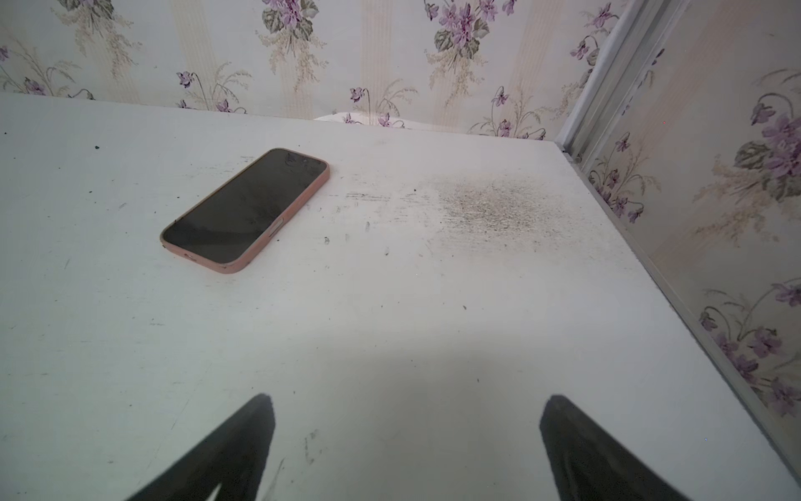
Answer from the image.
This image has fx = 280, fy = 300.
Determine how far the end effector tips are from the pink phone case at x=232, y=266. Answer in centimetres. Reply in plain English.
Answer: 18.2 cm in a straight line.
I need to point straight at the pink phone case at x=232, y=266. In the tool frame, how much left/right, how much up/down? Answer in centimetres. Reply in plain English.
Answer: It's 13.1 cm to the left and 2.1 cm down in the gripper's frame.
